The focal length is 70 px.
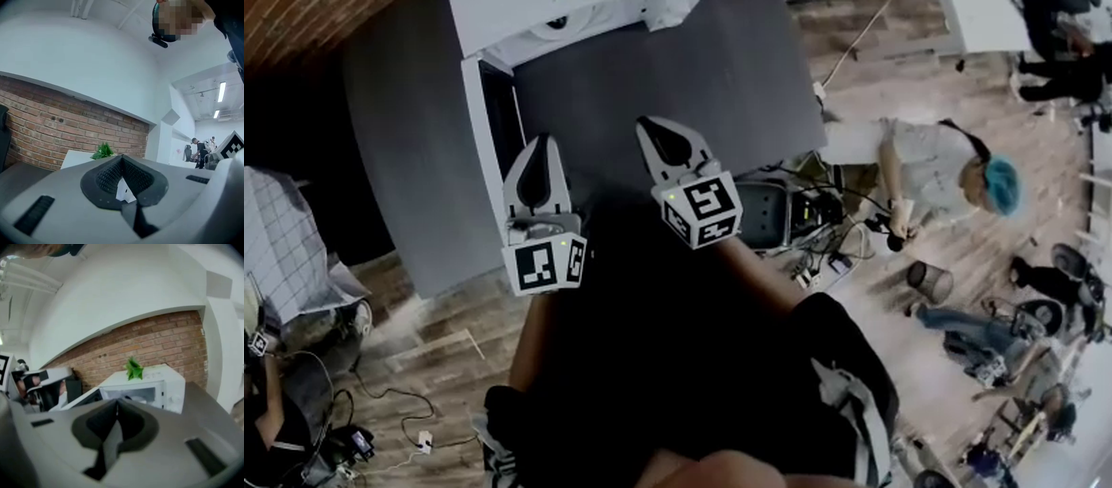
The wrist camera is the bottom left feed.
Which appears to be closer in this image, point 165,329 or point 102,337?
point 165,329

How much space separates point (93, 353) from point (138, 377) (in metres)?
0.639

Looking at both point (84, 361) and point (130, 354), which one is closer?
point (130, 354)

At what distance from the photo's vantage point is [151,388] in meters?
0.554

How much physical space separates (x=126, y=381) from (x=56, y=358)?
1481 millimetres

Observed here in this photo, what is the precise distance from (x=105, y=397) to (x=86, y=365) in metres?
0.647

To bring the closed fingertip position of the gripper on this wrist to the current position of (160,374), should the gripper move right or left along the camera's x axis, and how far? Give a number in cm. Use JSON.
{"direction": "right", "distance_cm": 21.2}

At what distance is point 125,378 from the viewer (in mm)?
428

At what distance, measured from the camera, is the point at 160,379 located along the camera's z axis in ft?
0.974

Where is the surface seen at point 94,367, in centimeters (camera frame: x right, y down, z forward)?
(-34.0, 2.2, 85.5)

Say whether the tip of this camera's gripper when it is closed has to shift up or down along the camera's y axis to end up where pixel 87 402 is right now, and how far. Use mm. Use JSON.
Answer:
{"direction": "down", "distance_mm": 116}

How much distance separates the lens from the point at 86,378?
3.090 feet

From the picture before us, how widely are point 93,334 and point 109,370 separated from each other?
16.42 inches

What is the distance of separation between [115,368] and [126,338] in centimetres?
32.8

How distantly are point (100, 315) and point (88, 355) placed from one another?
0.488 meters

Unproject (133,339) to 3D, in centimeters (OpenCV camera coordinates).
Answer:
(10.8, -25.5, 65.7)

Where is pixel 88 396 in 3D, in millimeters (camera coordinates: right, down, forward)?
(-154, 146, 303)

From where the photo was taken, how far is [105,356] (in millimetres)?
777

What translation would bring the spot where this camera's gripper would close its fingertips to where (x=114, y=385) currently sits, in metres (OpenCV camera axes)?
(-0.026, 0.052, 0.264)

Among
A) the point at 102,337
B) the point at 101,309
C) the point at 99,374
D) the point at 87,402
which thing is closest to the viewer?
the point at 87,402

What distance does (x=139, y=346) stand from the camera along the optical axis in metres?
0.656

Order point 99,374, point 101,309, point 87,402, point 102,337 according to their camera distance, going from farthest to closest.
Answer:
point 99,374
point 102,337
point 101,309
point 87,402

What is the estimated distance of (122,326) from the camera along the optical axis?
65.6 cm

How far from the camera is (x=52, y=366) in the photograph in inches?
49.36

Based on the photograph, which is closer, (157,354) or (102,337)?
(157,354)

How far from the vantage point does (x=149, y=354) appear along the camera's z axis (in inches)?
25.37

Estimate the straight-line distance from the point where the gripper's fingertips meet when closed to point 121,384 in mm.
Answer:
253
